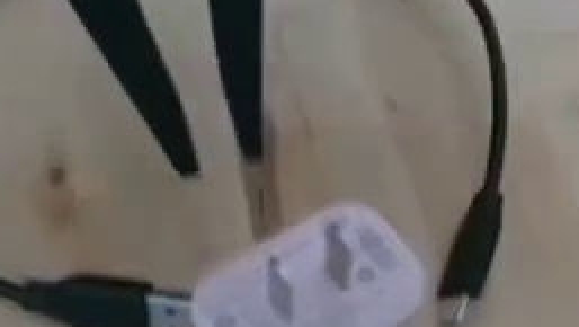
In this image, the depth of the spot at <161, 213> is roughly 0.194 meters.
In this image, the depth of the spot at <289, 41> is roughly 0.231 meters.
In this image, the depth of the spot at <235, 21> is roughly 0.130 meters.
